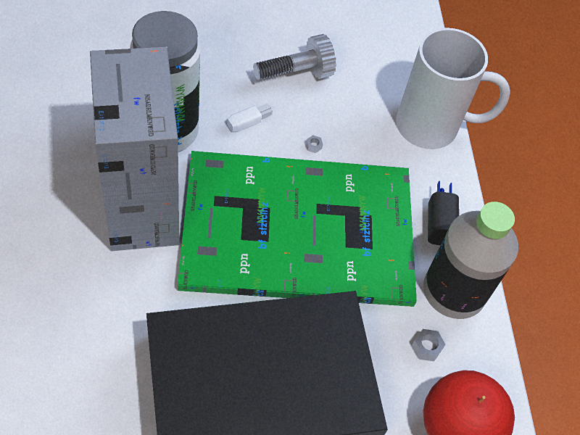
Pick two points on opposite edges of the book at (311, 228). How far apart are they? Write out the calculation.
Physical size ≈ 23.0 cm
Edge pixels: (184, 220), (412, 236)
Size in the image = √((412 − 184)² + (236 − 220)²) = 229 px
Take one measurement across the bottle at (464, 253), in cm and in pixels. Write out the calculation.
Physical size ≈ 6.3 cm
Edge pixels: (443, 240), (502, 278)
Size in the image = √((502 − 443)² + (278 − 240)²) = 70 px
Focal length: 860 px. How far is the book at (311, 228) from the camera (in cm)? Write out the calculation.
Distance = focal length × physical size ÷ size in the image = 860 × 23.0 ÷ 229 = 86.4 cm
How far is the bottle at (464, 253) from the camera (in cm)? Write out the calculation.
Distance = focal length × physical size ÷ size in the image = 860 × 6.3 ÷ 70 = 77.4 cm
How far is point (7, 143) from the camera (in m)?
0.90
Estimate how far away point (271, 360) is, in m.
0.74
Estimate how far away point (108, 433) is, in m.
0.75
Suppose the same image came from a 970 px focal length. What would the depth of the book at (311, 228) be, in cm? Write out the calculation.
Distance = focal length × physical size ÷ size in the image = 970 × 23.0 ÷ 229 = 97.4 cm
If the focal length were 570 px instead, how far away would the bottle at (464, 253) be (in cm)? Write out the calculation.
Distance = focal length × physical size ÷ size in the image = 570 × 6.3 ÷ 70 = 51.3 cm
